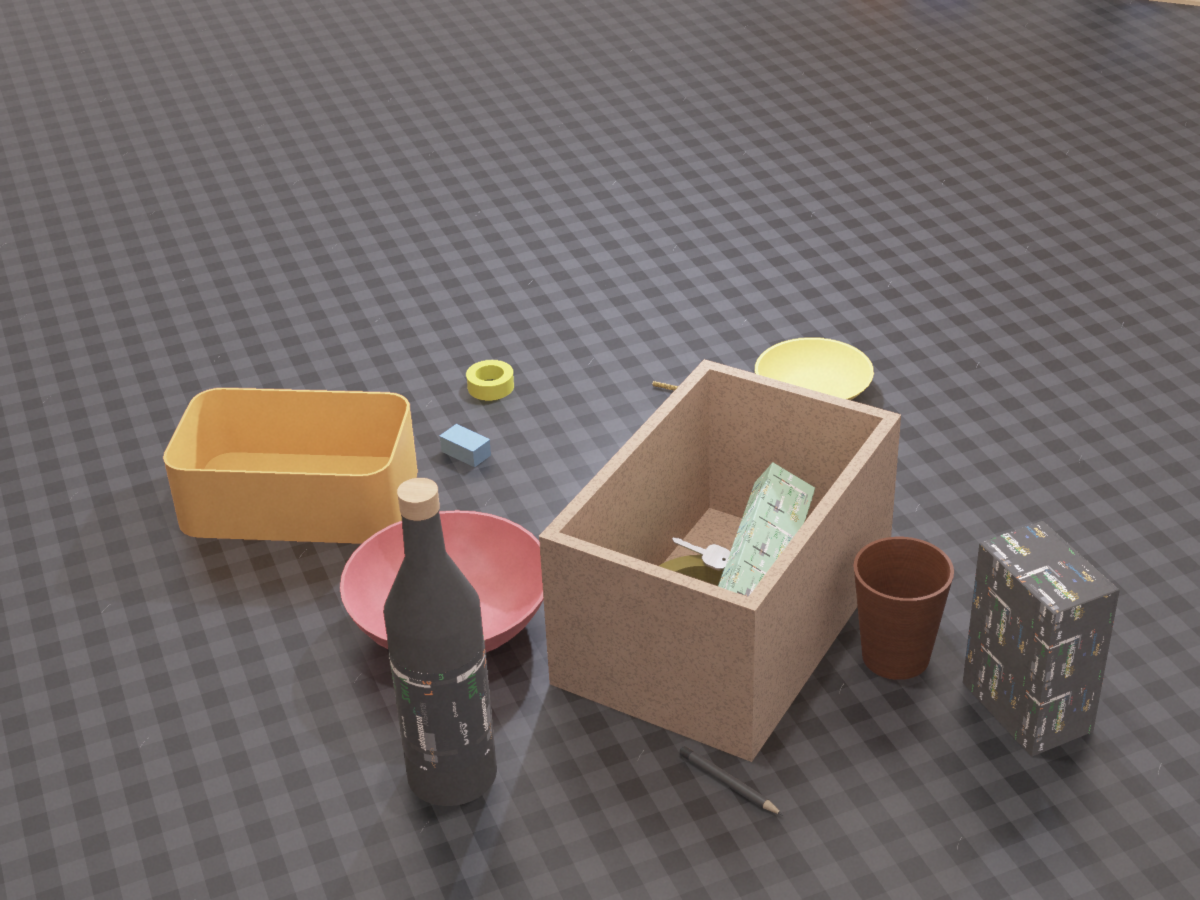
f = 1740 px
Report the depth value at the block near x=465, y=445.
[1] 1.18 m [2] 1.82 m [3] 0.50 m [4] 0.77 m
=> 2
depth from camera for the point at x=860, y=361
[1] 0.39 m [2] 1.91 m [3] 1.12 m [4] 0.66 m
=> 2
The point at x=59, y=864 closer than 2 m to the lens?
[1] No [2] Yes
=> 2
